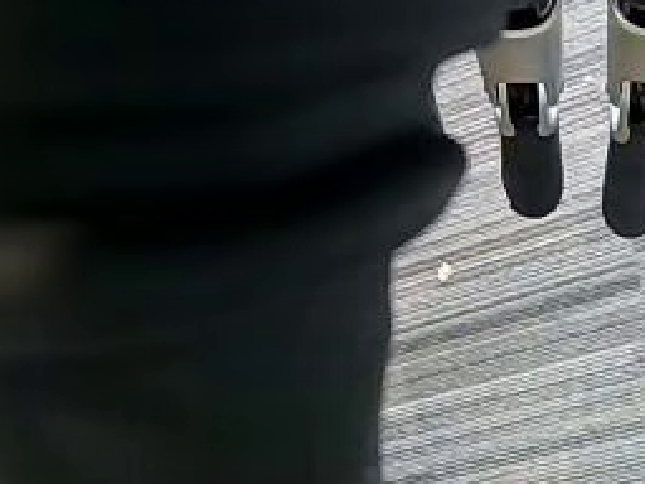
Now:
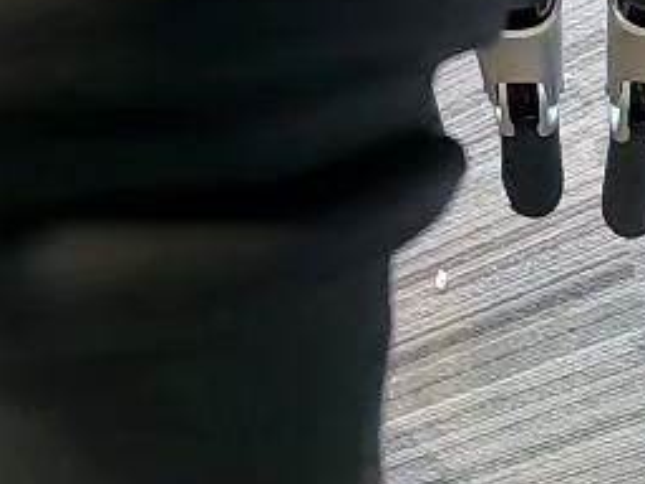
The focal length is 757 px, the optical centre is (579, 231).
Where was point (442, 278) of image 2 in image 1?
[445, 270]
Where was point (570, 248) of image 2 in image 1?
[578, 253]
